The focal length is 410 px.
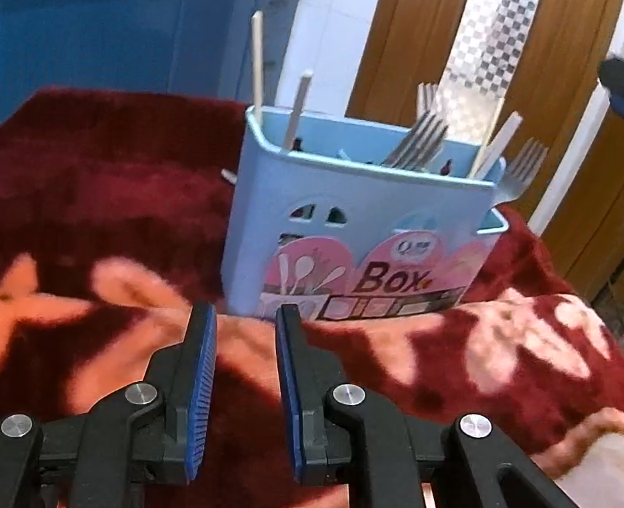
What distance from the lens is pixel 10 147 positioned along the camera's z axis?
28.9 cm

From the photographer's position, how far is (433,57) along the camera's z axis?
133.0 cm

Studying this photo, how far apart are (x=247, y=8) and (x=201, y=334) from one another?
1161 millimetres

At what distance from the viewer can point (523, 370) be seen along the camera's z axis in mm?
274

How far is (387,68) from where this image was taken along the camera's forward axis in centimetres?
140.7

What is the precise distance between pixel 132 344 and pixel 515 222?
407 mm

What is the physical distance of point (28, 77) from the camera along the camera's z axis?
18.42 inches

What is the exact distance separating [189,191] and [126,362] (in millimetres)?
166

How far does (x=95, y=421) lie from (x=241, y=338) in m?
0.166

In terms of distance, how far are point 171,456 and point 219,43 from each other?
3.596 feet

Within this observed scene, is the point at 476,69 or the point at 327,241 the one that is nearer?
the point at 327,241

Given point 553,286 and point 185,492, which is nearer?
point 185,492

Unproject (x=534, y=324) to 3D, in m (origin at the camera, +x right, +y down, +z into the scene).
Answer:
(0.192, 0.064, 0.315)

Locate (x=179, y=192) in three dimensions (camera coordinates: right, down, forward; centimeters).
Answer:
(-10.6, -4.8, 31.6)

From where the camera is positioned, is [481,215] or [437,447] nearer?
[437,447]

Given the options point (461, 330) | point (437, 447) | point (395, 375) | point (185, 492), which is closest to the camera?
point (437, 447)

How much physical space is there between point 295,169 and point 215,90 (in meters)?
1.010

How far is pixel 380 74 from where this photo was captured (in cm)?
142.5

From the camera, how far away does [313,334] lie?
25.1cm

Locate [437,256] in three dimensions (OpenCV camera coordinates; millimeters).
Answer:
(80, 3, 256)

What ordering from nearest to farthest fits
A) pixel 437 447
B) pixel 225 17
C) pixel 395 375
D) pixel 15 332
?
pixel 437 447
pixel 15 332
pixel 395 375
pixel 225 17

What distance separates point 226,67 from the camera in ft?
3.530

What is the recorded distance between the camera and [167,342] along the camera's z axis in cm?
21.3
